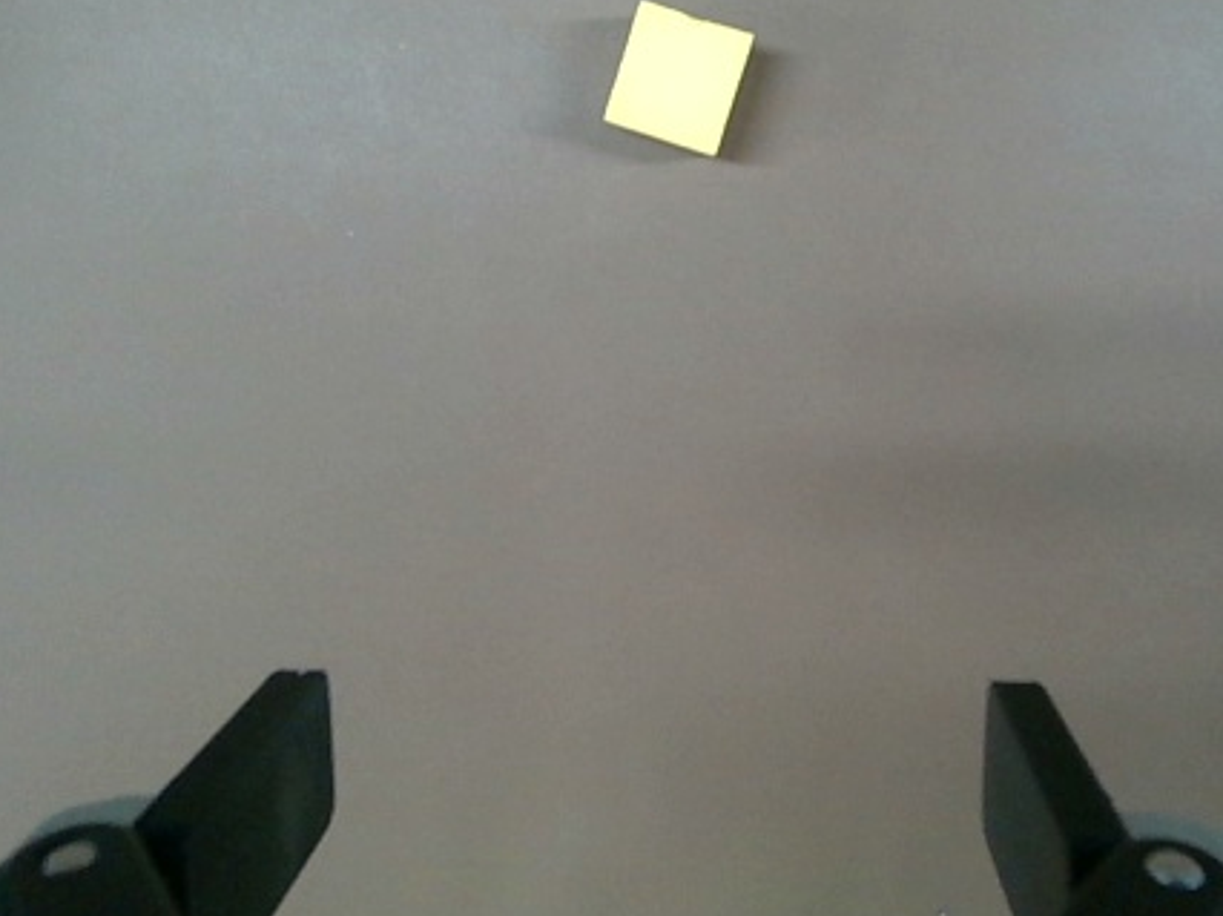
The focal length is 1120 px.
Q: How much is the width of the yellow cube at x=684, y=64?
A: 58mm
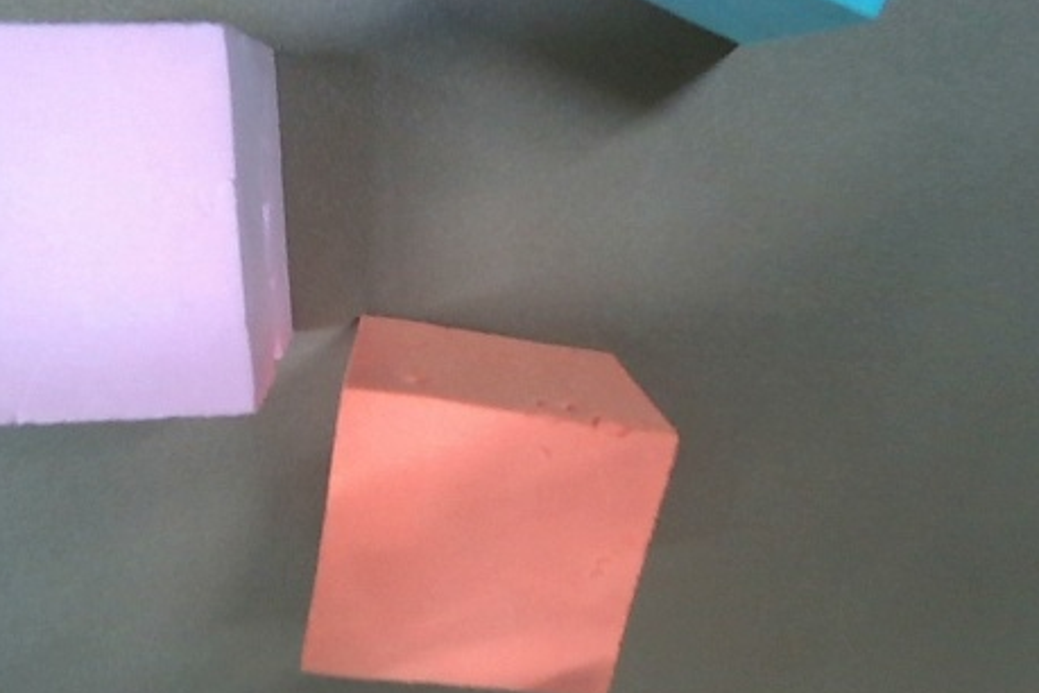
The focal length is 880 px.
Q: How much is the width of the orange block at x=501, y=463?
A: 62mm
